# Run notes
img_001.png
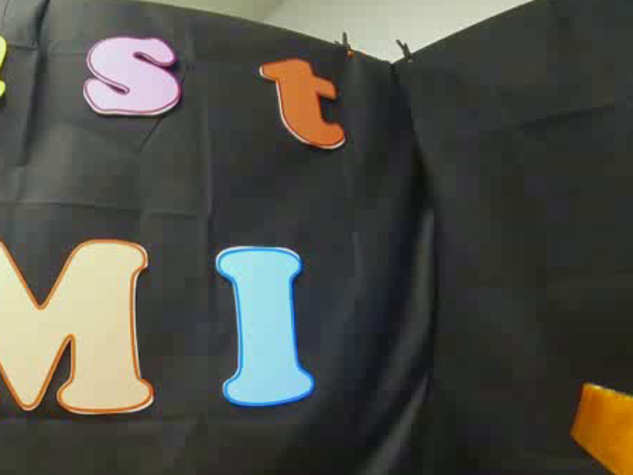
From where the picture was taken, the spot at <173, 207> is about 69.8 cm away.
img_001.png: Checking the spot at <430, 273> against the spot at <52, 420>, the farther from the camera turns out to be the spot at <430, 273>.
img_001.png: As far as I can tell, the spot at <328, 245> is 83.2 cm from the camera.
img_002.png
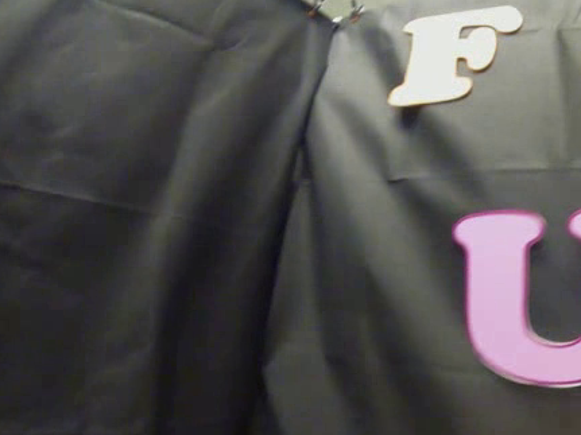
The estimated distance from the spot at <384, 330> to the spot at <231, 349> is 28.3 cm.
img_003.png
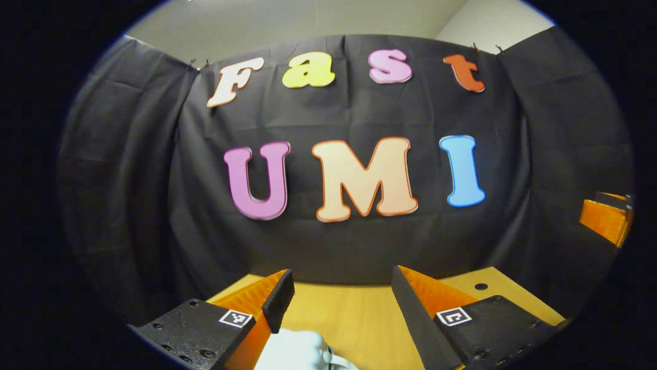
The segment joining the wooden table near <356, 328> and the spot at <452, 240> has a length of 47.6 cm.
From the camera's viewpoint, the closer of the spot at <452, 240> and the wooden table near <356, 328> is the wooden table near <356, 328>.
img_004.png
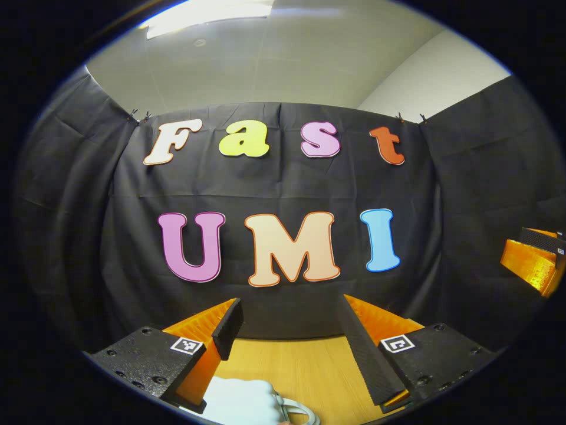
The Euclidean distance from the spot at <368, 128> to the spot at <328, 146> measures 27.8 cm.
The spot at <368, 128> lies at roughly 80.9 cm from the camera.
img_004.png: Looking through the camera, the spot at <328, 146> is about 78.1 cm away.
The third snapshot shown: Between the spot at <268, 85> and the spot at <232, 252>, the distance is 84.3 cm.
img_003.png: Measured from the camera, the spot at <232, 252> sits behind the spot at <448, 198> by 16.8 cm.
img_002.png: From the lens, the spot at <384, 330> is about 73.8 cm away.
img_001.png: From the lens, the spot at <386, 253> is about 86.3 cm away.
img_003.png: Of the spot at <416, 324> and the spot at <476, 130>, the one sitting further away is the spot at <476, 130>.
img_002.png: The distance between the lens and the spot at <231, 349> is 73.7 cm.
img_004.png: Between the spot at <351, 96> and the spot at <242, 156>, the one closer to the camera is the spot at <242, 156>.
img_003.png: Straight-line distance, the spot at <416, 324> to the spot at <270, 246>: 71.5 cm.
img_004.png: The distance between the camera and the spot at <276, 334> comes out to 60.0 cm.
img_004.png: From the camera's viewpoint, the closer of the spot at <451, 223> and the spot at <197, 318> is the spot at <197, 318>.
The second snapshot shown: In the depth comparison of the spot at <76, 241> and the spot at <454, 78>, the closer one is the spot at <76, 241>.
